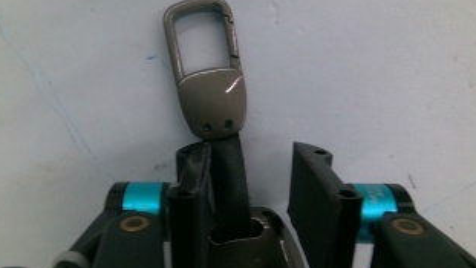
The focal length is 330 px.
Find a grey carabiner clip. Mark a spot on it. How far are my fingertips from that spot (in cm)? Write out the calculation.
Where the fingertips would meet: at (247, 176), depth ≈ 11.4 cm
Grey carabiner clip: at (210, 88), depth ≈ 10.0 cm
Forward = object depth - fingertip depth = 10.0 - 11.4 = -1.4 cm
Right of the fingertips ≈ -1.2 cm
Down from the fingertips ≈ -2.7 cm
Distance = sqrt(forward^2 + right^2 + down^2) = sqrt((-1.4)^2 + (-1.2)^2 + (-2.7)^2) = 3.3 cm
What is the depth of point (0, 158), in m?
0.11
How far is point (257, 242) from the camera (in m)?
0.09
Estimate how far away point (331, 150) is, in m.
0.11
